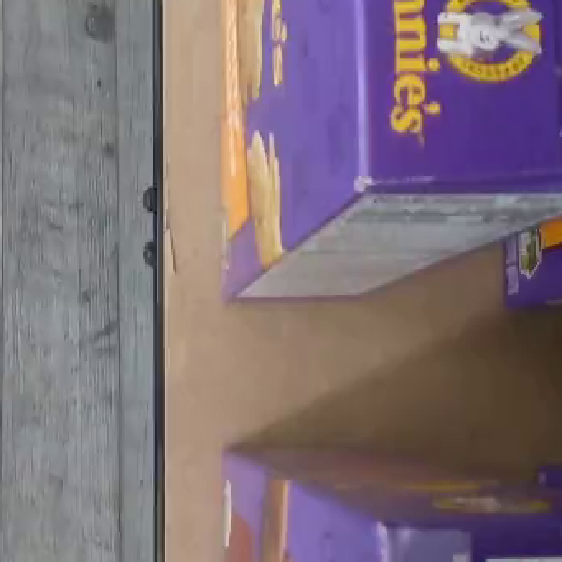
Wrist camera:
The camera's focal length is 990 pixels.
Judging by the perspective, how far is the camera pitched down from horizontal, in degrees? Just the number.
80
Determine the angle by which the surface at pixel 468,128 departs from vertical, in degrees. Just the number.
88
